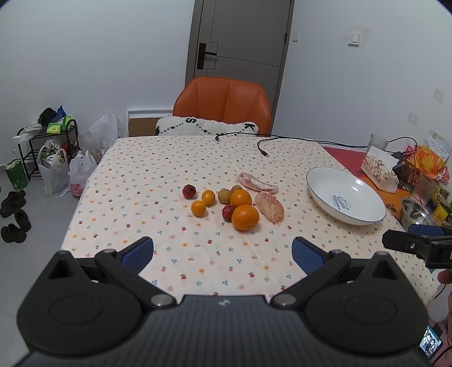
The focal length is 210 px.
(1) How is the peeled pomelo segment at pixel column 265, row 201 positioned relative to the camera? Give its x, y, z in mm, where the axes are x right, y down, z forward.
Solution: (76, 24, 375)
